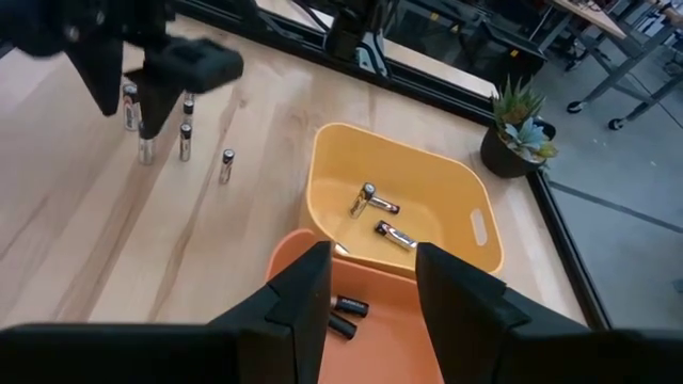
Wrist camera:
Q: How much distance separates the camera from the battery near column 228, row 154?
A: about 33 cm
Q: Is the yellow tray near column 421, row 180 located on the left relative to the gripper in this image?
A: no
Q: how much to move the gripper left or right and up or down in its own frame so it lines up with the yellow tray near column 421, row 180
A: right 8 cm / down 7 cm
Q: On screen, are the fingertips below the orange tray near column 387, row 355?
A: no
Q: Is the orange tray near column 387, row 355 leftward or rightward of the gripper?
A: right
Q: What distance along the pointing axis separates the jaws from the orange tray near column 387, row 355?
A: about 14 cm
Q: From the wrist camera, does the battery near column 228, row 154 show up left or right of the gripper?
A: left
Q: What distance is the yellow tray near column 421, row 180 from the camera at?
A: about 41 cm
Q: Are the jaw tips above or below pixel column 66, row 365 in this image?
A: above
